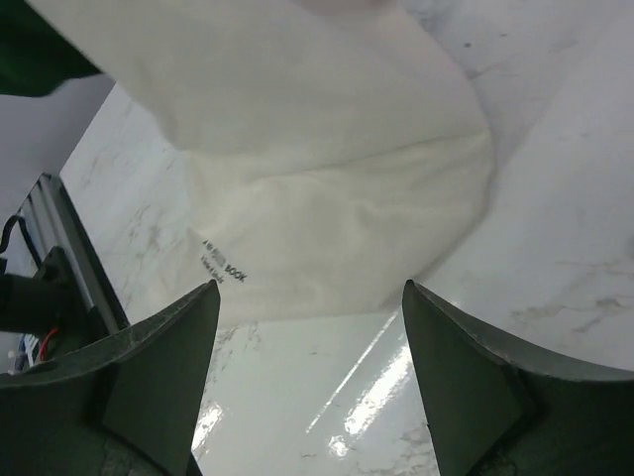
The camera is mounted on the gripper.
1. Camera distance of the point at 530,450?
65 millimeters.
2. Camera distance of the point at 546,206?
208 millimeters.
3. Camera distance of the point at 210,327?
137 millimeters.
4. Camera distance of the point at 594,187?
197 millimeters.
5. Camera distance of the point at 165,224?
403 millimeters.
